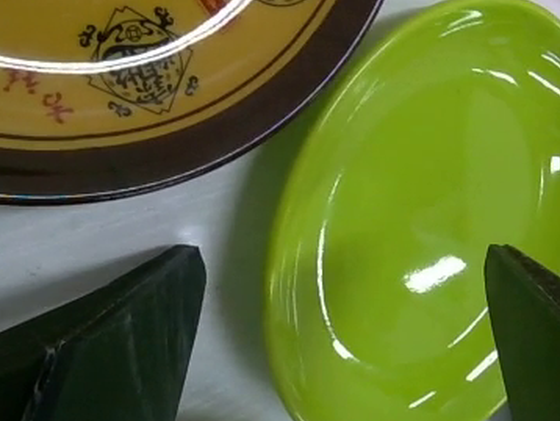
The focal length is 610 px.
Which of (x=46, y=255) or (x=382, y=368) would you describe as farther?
(x=382, y=368)

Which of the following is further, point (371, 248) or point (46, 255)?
point (371, 248)

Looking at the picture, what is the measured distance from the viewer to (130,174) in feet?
0.418

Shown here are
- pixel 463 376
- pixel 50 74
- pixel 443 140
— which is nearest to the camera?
pixel 50 74

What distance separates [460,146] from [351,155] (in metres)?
0.045

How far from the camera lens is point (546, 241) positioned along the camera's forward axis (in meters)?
0.228

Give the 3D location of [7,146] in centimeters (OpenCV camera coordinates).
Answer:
(-5.0, -1.2, 12.0)

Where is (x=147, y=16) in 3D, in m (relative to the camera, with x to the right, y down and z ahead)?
(-0.027, -0.040, 0.130)

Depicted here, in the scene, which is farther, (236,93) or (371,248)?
(371,248)

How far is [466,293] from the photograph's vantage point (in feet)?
0.710

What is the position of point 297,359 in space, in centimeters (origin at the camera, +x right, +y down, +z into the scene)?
(0.5, 4.2, 17.6)

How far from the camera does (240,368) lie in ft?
0.575

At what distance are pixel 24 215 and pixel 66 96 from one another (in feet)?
0.088

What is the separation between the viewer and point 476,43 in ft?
0.581

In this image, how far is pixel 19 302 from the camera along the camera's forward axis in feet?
0.456

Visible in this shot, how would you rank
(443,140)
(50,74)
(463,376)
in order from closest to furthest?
(50,74), (443,140), (463,376)

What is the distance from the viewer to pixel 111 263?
147mm

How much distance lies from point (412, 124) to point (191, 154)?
0.075m

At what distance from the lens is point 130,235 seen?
147mm

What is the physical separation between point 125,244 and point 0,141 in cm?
3.8

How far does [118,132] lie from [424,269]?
114mm

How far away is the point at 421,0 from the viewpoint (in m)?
0.171

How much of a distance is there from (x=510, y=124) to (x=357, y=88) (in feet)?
0.246
